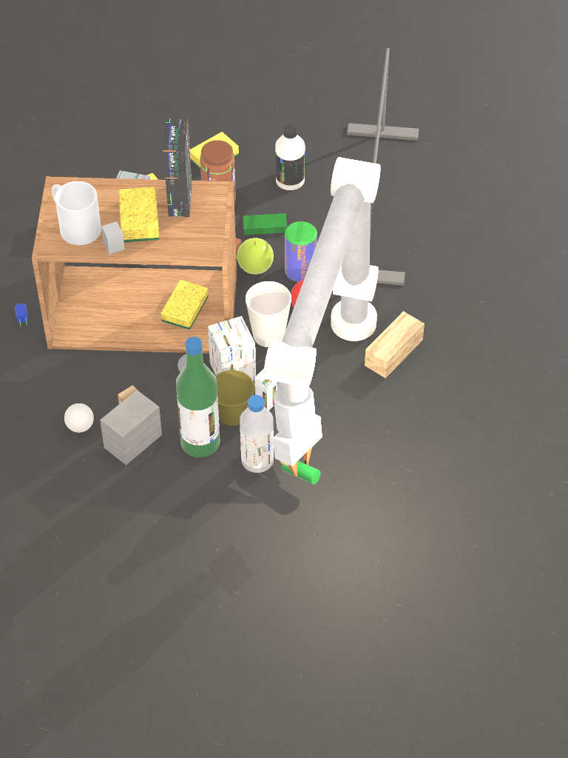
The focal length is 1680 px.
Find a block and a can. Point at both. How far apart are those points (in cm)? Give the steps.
Block: pixel (112, 237), depth ≈ 317.6 cm
Can: pixel (299, 249), depth ≈ 344.0 cm
Difference in the image plane ≈ 35.4 cm
Depth difference = 344.0 - 317.6 = 26.4 cm
Distance = √(difference in the image plane² + depth difference²) = √(35.4² + 26.4²) = 44.2 cm
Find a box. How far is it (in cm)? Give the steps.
Position in the image: (131, 427)
Edge pixels: (105, 448), (157, 405)
Size in the image = √((157 - 105)² + (448 - 405)²) = 67 px
True size ≈ 13.7 cm
Depth = focal length × true size / size in the image = 1680 × 13.7 / 67 = 343.5 cm
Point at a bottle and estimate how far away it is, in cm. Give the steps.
Position in the image: (290, 159)
Edge pixels: (276, 157), (304, 157)
Size in the image = 304 - 276 = 28 px
True size ≈ 6.0 cm
Depth = focal length × true size / size in the image = 1680 × 6.0 / 28 = 360.0 cm
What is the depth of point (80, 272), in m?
3.531
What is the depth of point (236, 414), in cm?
325.3
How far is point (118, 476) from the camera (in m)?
3.221
